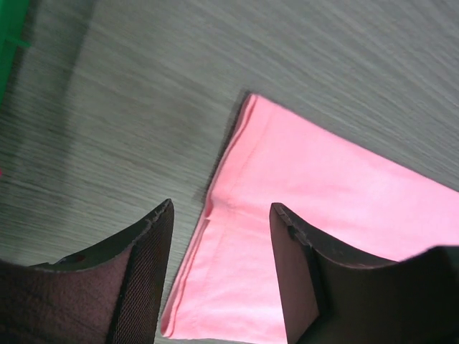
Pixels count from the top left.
1. Right or left: which direction should I push the green tray @ 13,13 to close its gap with the photo's centre line?
a. left
b. right
b
2. For the shortest reach from an image edge to the pink cloth @ 370,202, should the arm enter from the left or right edge?
a. right
b. left
a
